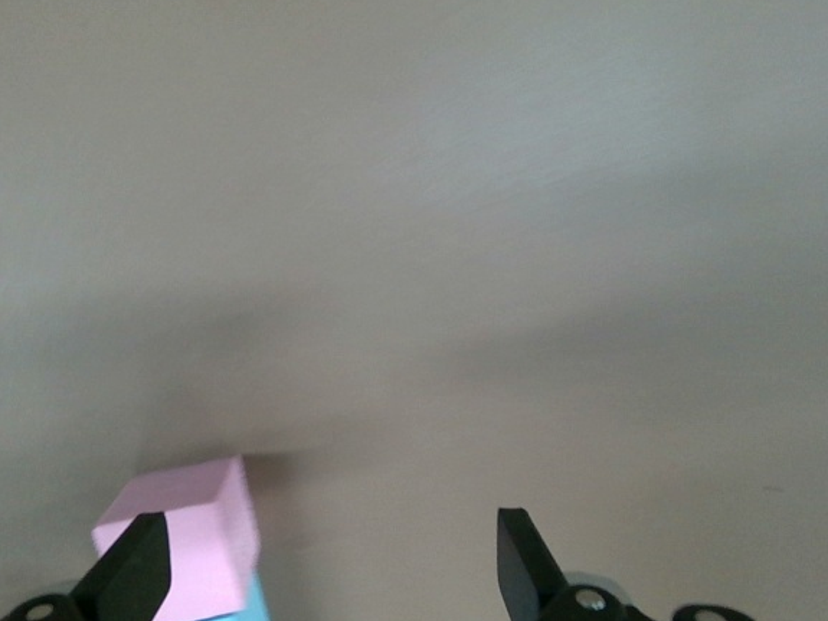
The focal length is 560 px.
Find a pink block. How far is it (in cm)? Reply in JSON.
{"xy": [205, 502], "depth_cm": 26.7}
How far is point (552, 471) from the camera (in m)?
0.344
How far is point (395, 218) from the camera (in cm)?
31.2
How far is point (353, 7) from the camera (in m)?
0.293
